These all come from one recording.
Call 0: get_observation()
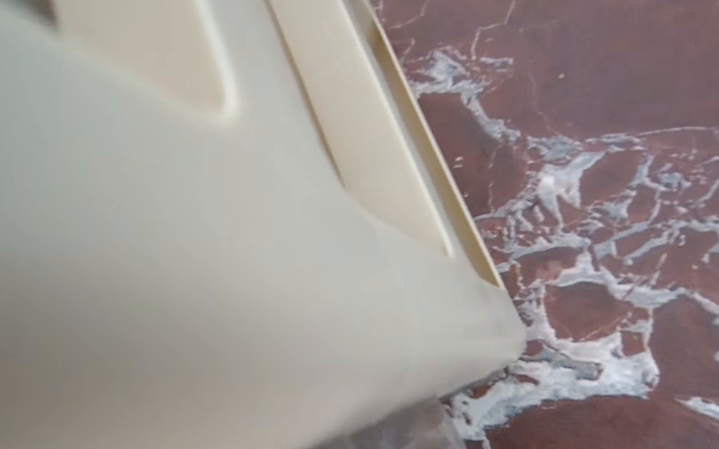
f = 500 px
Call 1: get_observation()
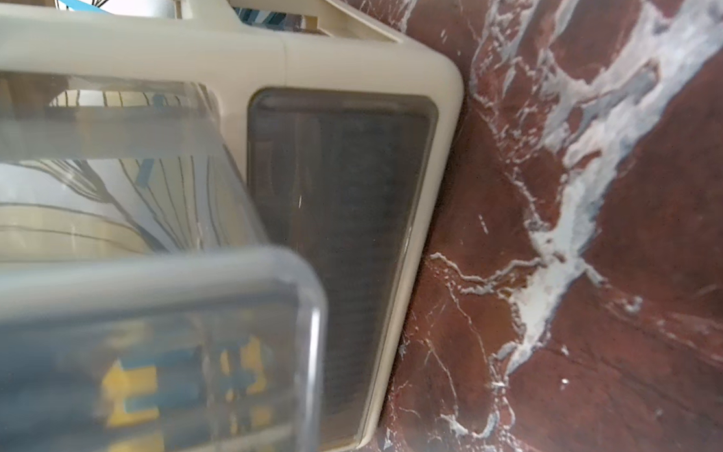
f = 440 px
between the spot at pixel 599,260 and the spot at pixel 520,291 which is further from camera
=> The more distant is the spot at pixel 520,291.
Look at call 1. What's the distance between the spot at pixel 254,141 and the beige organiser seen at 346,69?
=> Estimated: 3.6cm.
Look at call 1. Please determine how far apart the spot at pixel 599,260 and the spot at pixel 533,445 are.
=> Around 6.4cm, point to point.
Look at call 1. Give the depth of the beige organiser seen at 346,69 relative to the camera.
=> The beige organiser seen at 346,69 sits about 14.2cm away.
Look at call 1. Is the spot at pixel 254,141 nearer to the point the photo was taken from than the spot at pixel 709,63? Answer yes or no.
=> no
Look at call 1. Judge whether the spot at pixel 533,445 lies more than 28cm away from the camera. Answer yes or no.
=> no
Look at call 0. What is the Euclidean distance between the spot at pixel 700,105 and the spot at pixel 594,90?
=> Best guess: 3.4cm.
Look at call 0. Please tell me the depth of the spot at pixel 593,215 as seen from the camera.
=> Somewhere near 18.8cm.
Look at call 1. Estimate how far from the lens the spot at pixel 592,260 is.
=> It's 11.9cm away.
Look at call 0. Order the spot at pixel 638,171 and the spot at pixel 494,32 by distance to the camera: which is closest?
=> Pretty sure it's the spot at pixel 638,171.
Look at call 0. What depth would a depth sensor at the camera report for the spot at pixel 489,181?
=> About 20.6cm from the camera.
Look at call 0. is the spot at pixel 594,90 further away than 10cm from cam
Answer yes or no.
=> yes
